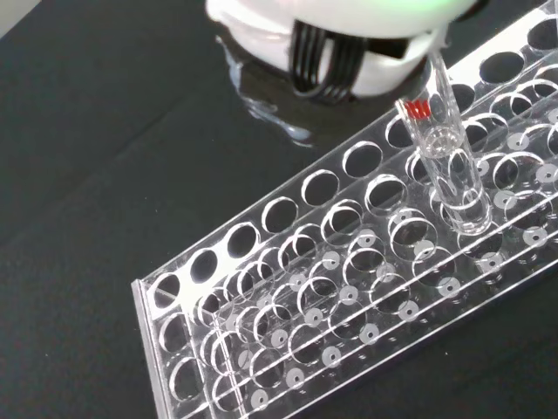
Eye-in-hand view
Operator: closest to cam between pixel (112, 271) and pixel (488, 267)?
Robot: Looks like pixel (488, 267).
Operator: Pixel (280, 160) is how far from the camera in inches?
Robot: Somewhere near 14.5 in.
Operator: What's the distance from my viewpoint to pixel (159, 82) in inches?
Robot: Close to 18.6 in.
